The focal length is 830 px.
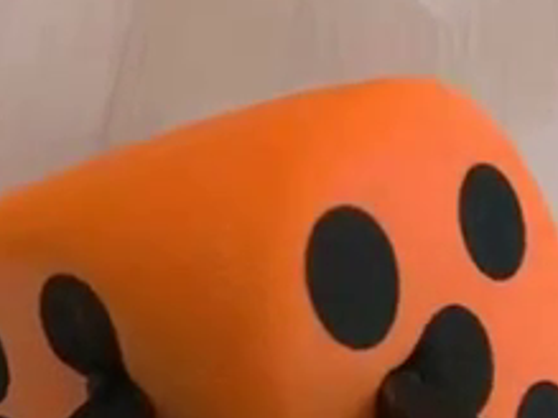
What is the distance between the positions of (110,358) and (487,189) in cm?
5.6

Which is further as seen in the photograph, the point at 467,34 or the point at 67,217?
the point at 467,34

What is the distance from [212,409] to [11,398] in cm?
3.6

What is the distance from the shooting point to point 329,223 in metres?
0.094

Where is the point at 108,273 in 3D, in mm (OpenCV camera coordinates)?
(-20, 7, 94)

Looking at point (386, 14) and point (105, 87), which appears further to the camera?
point (386, 14)

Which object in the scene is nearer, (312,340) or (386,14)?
(312,340)

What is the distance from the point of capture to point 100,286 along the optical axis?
0.094 m

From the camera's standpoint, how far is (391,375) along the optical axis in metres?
0.101

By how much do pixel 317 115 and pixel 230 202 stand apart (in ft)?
0.057

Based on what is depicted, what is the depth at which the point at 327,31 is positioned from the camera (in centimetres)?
19.2

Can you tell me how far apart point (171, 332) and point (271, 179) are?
0.020 metres

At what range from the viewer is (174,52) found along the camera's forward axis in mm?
161

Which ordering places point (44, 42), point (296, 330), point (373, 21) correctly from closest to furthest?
point (296, 330), point (44, 42), point (373, 21)

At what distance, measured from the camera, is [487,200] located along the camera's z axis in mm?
117

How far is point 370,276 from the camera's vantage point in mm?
97

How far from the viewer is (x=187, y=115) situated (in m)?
0.160

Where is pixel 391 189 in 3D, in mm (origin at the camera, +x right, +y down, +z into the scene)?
(13, -2, 102)

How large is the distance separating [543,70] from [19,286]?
193 mm

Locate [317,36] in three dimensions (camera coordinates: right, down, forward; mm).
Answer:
(8, -38, 189)

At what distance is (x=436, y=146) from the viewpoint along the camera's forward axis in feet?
0.363

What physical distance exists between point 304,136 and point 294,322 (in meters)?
0.023

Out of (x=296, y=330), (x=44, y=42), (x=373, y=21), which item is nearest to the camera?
(x=296, y=330)
